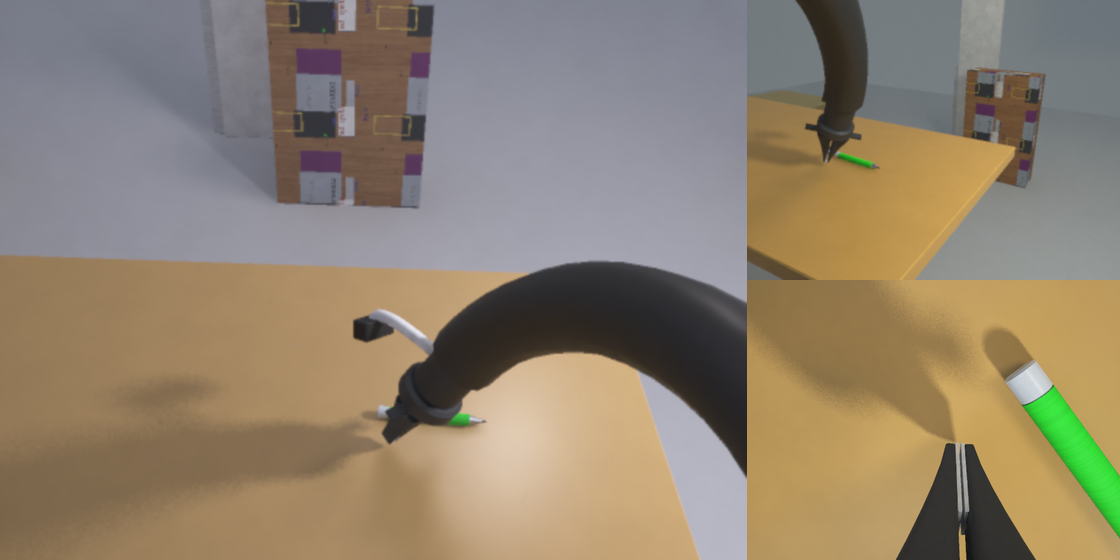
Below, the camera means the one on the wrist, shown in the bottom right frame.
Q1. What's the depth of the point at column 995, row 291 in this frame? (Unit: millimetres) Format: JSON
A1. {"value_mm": 111}

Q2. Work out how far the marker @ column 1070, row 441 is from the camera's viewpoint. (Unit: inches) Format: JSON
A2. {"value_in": 4.1}

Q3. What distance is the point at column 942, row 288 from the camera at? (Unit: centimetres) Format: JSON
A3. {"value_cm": 11.7}

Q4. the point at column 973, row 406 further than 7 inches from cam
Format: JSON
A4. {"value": false}

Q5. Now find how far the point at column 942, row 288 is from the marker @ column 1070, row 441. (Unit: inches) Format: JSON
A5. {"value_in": 3.4}

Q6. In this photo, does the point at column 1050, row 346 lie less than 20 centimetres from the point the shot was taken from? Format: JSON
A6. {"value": true}

